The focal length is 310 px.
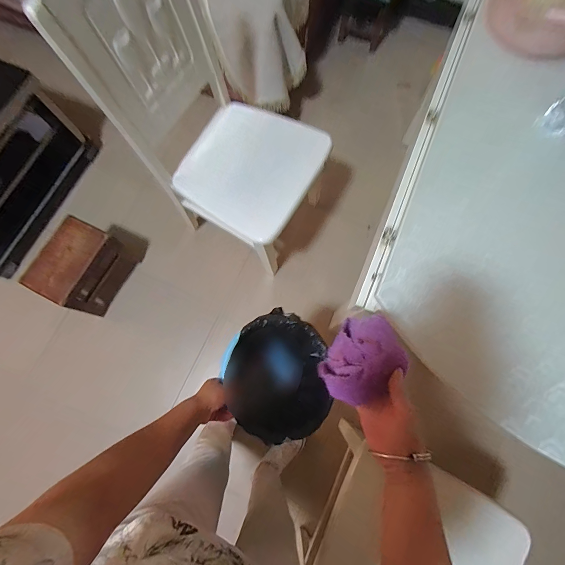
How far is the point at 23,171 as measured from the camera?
1332mm

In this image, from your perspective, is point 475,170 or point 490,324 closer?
point 490,324

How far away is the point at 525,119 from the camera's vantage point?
2.477 ft

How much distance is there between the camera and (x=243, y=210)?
40.80 inches

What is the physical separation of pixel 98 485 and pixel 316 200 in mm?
1235

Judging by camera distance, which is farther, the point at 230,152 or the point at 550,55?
the point at 230,152

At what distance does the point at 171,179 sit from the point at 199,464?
829 millimetres

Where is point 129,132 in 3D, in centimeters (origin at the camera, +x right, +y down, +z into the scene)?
(-41.1, -40.3, 84.1)

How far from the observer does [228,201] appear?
103.2cm

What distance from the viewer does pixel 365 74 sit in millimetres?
1529

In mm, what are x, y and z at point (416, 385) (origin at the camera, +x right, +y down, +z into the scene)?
(527, 406, 1232)

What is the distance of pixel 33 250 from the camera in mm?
1422

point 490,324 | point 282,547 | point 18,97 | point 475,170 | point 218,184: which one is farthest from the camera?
point 18,97

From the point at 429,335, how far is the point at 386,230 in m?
0.264

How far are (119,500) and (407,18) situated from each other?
83.35 inches

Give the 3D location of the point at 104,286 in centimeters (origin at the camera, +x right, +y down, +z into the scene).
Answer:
(-70.8, 1.5, 124.7)

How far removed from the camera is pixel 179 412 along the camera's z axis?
19.78 inches

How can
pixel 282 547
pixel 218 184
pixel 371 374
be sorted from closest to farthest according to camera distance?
pixel 371 374, pixel 282 547, pixel 218 184

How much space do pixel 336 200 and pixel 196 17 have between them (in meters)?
0.821

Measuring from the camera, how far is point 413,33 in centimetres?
156.0

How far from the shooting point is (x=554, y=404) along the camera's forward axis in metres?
0.518

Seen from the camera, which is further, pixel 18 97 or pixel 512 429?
pixel 18 97

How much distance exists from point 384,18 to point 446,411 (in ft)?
6.012
